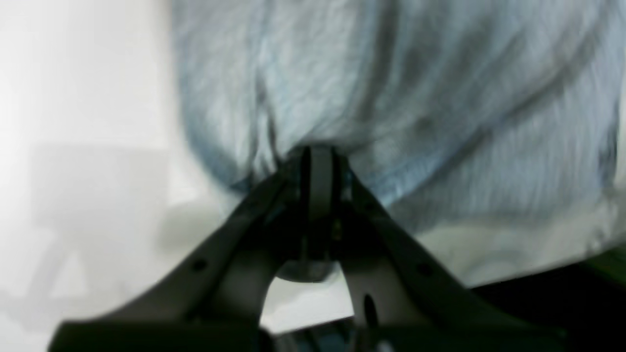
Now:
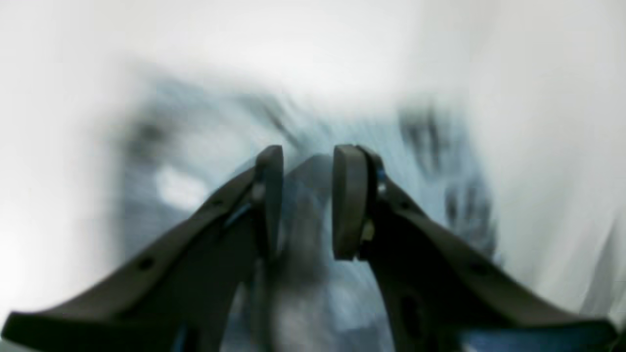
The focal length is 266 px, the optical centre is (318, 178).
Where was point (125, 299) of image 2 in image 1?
on the gripper
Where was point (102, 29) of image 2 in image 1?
out of view
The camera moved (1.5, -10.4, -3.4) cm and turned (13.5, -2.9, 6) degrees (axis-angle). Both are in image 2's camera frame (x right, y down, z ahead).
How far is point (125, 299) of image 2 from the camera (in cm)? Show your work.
Same point in image 1: it moves with the camera, so can't triangulate
Depth: about 5.0 cm
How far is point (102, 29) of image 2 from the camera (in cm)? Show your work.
Same point in image 1: out of view, so can't triangulate
Depth: about 13.5 cm
